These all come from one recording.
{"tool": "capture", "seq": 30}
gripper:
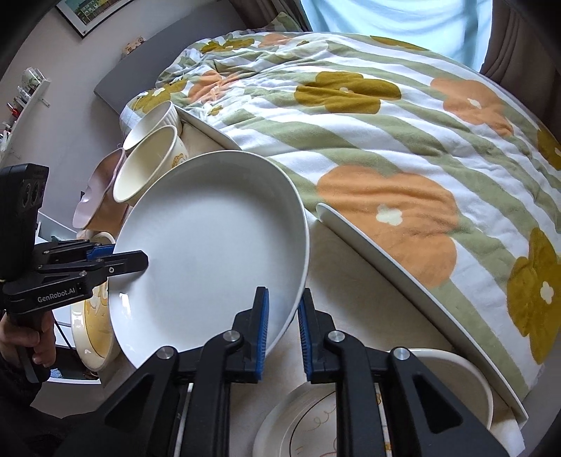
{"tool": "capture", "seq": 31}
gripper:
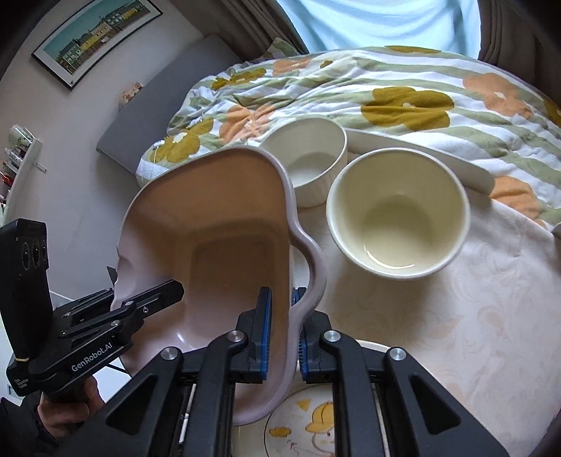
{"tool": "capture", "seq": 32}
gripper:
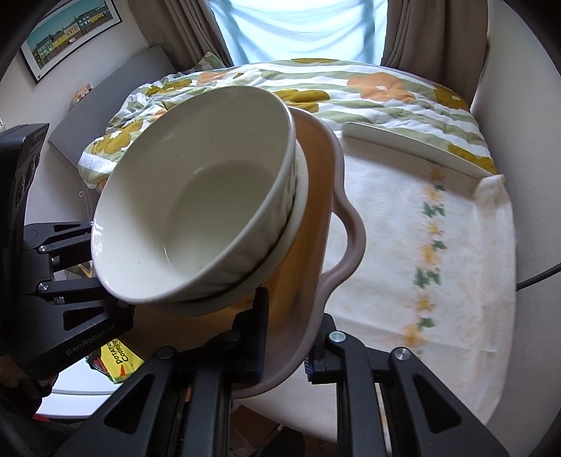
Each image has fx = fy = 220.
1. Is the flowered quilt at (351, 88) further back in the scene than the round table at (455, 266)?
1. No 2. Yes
2
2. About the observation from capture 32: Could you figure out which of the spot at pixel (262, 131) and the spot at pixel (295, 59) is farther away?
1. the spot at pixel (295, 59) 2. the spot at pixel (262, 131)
1
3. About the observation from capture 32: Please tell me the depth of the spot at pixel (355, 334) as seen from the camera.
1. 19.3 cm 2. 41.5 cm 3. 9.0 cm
1
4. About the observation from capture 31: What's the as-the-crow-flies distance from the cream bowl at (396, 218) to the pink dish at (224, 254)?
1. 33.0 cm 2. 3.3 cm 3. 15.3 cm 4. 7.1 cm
3
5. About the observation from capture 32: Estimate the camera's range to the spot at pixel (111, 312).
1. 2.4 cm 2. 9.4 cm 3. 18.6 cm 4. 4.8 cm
2
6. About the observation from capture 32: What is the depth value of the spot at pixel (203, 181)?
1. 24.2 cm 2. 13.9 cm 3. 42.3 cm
2
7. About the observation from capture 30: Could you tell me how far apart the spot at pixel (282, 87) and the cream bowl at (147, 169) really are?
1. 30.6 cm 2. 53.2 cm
2
